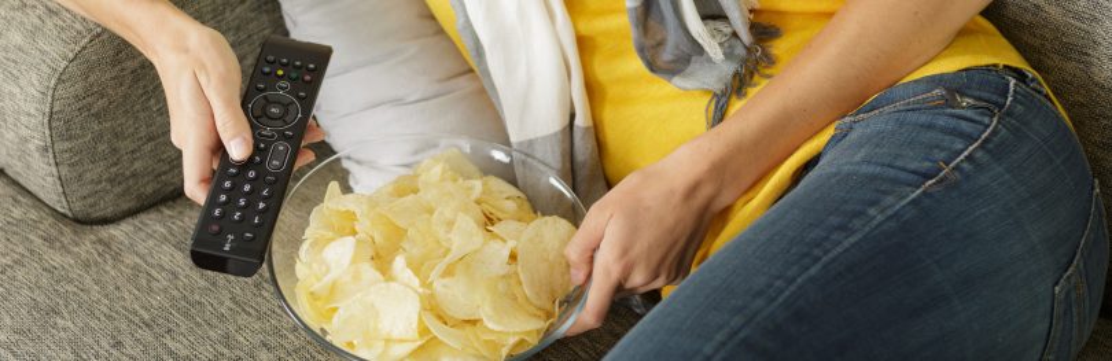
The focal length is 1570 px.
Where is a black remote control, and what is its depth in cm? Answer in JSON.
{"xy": [269, 159], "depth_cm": 111.4}
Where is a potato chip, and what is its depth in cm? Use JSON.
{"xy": [544, 260], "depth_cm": 109.0}
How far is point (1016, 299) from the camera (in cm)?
99.6
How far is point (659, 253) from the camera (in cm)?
111.2
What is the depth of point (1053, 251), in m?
1.022
